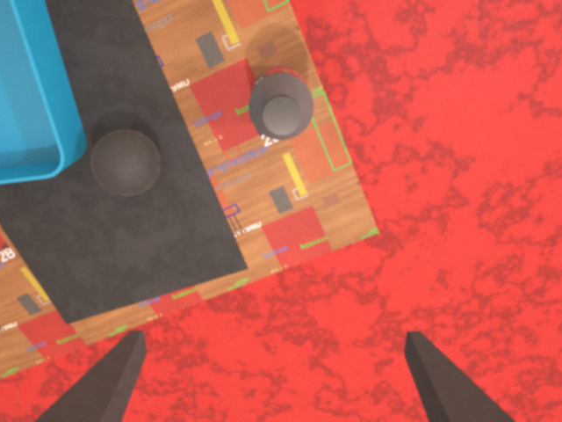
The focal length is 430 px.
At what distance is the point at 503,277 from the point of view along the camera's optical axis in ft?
4.158

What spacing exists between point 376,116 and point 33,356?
873mm

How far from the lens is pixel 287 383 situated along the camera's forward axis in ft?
4.658

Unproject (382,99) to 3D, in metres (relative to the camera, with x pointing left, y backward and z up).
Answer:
(-0.249, -1.053, 0.273)

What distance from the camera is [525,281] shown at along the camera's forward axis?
4.183 ft

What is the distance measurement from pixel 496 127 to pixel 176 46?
0.930 meters

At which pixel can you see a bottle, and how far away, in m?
(280,103), 0.330 m

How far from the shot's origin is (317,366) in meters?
1.391

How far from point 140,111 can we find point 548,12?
99.1 cm

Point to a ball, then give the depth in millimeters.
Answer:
[126,163], 398 millimeters

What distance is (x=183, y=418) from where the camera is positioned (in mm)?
1477

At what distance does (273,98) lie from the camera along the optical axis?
32.9cm

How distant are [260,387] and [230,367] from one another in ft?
0.420

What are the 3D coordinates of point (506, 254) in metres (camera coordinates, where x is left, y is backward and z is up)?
(-0.645, -1.236, -0.124)

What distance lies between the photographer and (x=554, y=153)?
1118 millimetres

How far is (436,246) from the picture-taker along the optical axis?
4.008 feet
